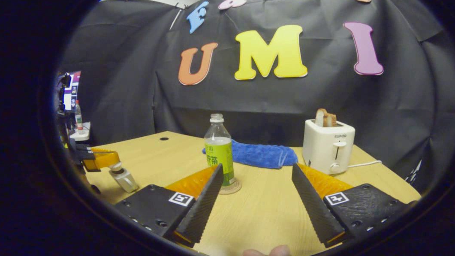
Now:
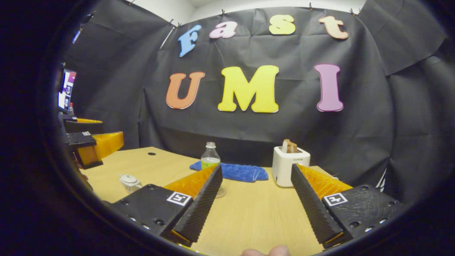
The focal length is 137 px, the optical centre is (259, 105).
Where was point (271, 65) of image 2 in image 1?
[292, 24]
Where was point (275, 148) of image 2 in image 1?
[307, 121]
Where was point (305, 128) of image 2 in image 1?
[342, 94]
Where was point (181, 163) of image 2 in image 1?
[195, 147]
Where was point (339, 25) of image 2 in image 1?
out of view
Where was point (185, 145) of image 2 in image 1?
[201, 125]
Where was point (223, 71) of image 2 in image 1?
[237, 37]
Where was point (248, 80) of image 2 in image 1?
[267, 43]
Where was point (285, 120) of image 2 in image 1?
[317, 85]
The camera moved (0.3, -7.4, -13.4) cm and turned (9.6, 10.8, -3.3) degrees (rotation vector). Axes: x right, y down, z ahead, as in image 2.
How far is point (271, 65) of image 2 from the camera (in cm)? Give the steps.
In image 1: (292, 24)
Lens distortion: too large to triangulate
Depth ≈ 79.7 cm
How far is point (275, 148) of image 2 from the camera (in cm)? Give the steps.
In image 1: (307, 121)
Lens distortion: too large to triangulate
Depth ≈ 59.4 cm
